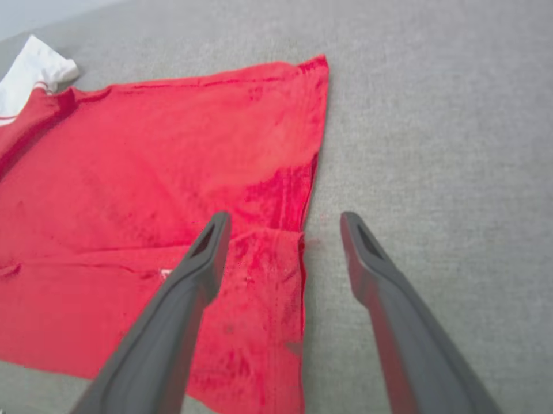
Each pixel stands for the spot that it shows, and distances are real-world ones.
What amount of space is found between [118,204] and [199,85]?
115 mm

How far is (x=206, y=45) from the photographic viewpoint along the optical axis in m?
0.265

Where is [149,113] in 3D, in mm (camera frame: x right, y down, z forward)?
(-106, -78, 237)

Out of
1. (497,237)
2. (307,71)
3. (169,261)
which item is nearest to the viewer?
(497,237)

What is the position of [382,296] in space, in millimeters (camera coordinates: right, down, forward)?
(27, 23, 72)

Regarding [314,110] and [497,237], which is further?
[314,110]

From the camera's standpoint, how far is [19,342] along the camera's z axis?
19.1 cm

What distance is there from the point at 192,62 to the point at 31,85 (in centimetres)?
19.8

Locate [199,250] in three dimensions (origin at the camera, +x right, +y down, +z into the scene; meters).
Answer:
(-0.024, 0.013, 0.088)

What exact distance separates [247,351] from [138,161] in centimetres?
15.8

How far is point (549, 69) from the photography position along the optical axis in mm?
171

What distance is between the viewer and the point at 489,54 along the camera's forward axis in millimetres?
185

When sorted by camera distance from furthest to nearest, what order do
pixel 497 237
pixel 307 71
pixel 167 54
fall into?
pixel 167 54 → pixel 307 71 → pixel 497 237

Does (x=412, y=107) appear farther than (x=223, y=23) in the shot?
No

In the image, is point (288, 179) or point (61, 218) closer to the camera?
point (288, 179)

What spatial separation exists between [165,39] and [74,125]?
125mm

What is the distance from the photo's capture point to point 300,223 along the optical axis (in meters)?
0.166

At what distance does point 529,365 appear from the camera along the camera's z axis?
0.123 metres

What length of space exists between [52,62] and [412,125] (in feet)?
1.217

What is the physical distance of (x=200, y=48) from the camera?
0.265m

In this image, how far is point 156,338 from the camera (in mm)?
63

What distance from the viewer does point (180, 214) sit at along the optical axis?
7.38 inches

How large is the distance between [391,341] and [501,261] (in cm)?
11.4
